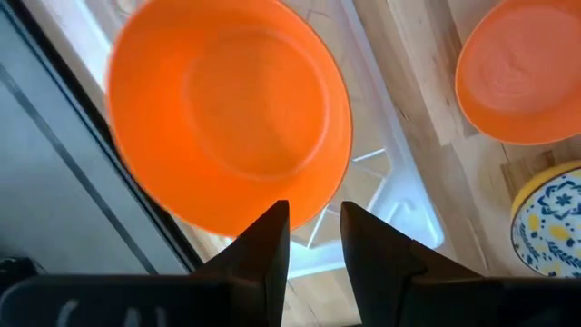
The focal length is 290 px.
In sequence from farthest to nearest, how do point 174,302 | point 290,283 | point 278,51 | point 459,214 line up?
point 290,283 → point 459,214 → point 278,51 → point 174,302

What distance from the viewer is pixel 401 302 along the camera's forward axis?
0.203ft

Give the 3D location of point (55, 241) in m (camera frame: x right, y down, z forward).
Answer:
(-1.602, 0.506, 1.966)

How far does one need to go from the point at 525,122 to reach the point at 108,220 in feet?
6.63

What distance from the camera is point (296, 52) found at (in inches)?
5.64

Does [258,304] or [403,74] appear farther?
[403,74]

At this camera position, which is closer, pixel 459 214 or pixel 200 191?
pixel 200 191

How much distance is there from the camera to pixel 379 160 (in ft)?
1.04

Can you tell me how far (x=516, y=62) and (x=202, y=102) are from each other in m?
0.26

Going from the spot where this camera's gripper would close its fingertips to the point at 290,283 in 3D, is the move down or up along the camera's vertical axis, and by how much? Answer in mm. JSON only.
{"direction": "down", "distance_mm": 150}

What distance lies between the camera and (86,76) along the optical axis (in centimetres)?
37.2

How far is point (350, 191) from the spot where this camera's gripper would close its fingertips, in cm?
23.5

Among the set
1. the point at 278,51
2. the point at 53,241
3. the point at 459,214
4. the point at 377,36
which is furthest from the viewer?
the point at 53,241

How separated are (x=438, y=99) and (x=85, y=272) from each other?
2.47 meters

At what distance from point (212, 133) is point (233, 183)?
0.107 ft

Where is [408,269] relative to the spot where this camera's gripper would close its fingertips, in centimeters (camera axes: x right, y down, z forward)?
(1.4, 0.2, -4.8)

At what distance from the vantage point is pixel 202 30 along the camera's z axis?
143 millimetres

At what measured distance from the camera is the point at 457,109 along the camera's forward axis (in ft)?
0.92

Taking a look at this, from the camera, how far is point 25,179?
71.43 inches

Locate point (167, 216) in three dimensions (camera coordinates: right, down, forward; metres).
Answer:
(-0.180, 0.072, 0.421)

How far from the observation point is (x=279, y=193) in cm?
17.0

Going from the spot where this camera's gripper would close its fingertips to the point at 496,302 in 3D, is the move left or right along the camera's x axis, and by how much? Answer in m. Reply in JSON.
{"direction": "right", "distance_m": 0.017}

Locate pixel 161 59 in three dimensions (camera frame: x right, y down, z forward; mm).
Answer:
(-67, -54, 149)

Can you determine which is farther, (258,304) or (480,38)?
(480,38)

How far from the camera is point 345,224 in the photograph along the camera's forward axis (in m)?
0.10

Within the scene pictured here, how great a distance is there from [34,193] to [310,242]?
91.26 inches

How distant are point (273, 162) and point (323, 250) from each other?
2.89 inches
